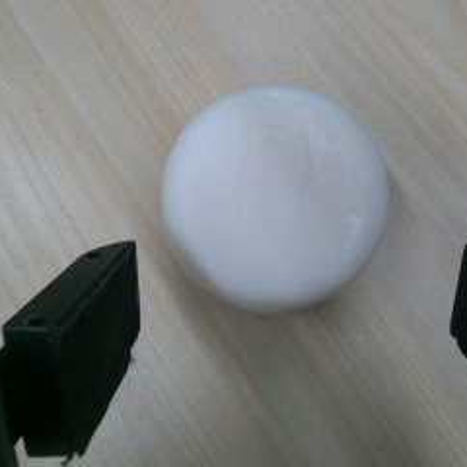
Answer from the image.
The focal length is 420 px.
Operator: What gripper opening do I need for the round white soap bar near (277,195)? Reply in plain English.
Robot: The width across the round white soap bar near (277,195) works out to 0.061 m.
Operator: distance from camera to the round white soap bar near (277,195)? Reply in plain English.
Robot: From where the picture was taken, the round white soap bar near (277,195) is about 0.114 m away.
